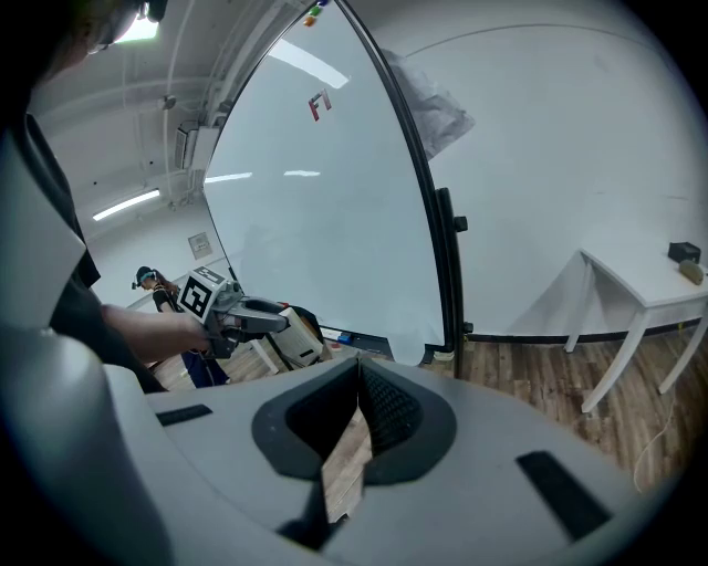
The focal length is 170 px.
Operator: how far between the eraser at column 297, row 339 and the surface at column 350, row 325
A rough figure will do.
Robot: Roughly 22 centimetres in a straight line.
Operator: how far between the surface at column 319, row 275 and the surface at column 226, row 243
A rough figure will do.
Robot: Roughly 79 centimetres in a straight line.
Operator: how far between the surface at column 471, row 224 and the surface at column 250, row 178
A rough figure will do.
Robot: Roughly 115 centimetres in a straight line.
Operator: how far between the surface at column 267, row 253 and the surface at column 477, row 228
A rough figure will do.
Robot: Roughly 114 centimetres in a straight line.
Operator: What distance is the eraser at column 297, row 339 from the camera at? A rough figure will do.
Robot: 29 centimetres.
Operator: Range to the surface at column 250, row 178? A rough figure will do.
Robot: I'd say 46 centimetres.
